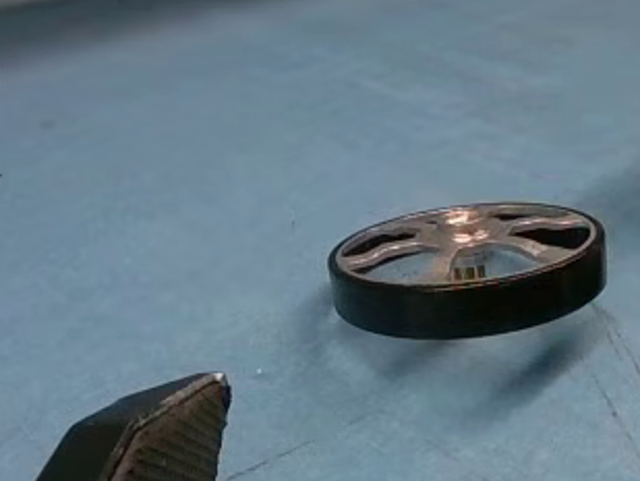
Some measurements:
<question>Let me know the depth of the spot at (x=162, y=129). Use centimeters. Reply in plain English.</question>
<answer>Along the camera's viewing axis, the spot at (x=162, y=129) is 39.2 centimeters out.</answer>
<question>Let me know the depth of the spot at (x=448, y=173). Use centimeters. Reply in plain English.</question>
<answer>Along the camera's viewing axis, the spot at (x=448, y=173) is 34.4 centimeters out.</answer>
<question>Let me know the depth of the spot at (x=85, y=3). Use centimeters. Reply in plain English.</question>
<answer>Along the camera's viewing axis, the spot at (x=85, y=3) is 55.8 centimeters out.</answer>
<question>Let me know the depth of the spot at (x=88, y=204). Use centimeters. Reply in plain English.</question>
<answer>Along the camera's viewing axis, the spot at (x=88, y=204) is 33.2 centimeters out.</answer>
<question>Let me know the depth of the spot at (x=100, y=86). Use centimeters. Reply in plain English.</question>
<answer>Along the camera's viewing axis, the spot at (x=100, y=86) is 43.8 centimeters out.</answer>
